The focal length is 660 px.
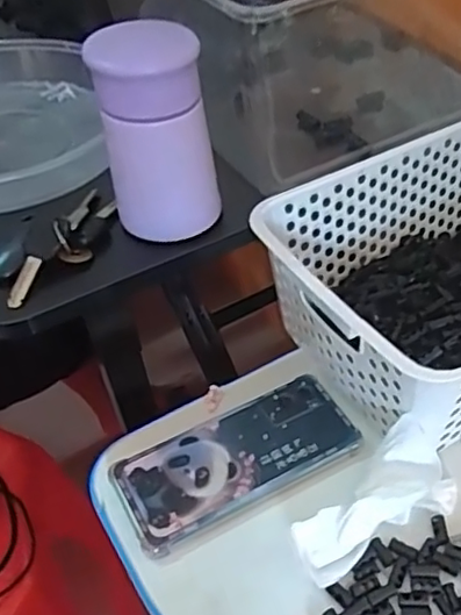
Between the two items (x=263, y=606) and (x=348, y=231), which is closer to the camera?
(x=263, y=606)

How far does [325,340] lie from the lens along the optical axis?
18.08 inches

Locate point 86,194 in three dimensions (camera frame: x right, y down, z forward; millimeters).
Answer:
(-108, -84, 539)

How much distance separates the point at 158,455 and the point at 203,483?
41 millimetres

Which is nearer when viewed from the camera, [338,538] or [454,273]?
[338,538]

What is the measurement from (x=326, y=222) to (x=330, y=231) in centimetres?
1.0

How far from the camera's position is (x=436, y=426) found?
0.413m

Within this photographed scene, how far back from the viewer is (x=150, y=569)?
0.416 m

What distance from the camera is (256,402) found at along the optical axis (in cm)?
49.0

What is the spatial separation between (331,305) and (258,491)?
0.134 meters

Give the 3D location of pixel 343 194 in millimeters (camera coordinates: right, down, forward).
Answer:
(91, -88, 528)

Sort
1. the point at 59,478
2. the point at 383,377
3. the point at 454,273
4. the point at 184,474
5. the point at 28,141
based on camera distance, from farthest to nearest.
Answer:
the point at 59,478, the point at 28,141, the point at 454,273, the point at 184,474, the point at 383,377

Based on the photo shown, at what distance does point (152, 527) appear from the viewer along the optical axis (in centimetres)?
42.1

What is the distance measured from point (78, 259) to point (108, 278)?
0.028 meters

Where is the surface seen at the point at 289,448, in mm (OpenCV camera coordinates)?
(42, 99, 455)

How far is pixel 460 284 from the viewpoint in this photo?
0.506m

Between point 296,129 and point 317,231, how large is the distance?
113mm

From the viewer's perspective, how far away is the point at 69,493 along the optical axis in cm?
86.0

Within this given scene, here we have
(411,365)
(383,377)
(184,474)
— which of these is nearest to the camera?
(411,365)

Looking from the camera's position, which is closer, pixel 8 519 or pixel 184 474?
pixel 184 474

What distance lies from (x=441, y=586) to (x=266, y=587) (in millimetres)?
108

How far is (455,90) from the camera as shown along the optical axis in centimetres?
70.8

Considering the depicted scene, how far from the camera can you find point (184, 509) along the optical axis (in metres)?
0.429
